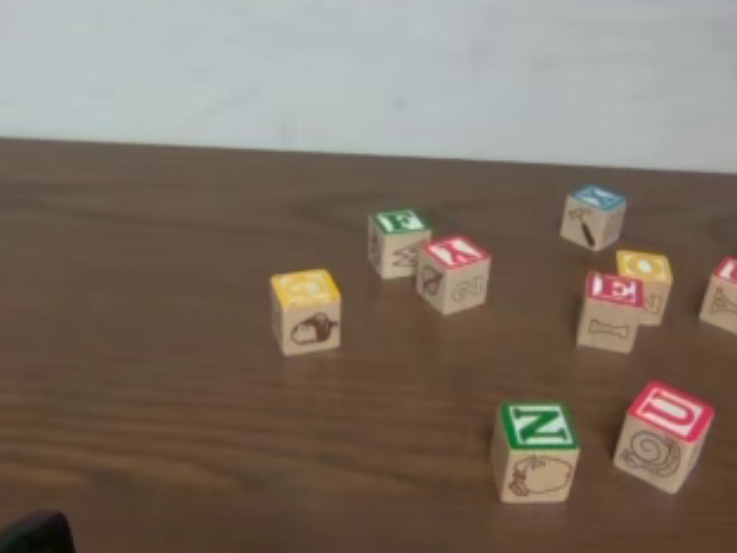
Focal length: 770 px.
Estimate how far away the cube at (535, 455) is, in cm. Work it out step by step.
Real span ~ 4.0 cm
Edges: (535, 402), (535, 502)
Apparent span = 502 - 402 = 100 px
Depth = focal length * real span / apparent span = 770 * 4.0 / 100 = 30.8 cm
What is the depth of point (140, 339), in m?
0.393
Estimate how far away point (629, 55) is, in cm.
58.4
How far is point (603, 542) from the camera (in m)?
0.303
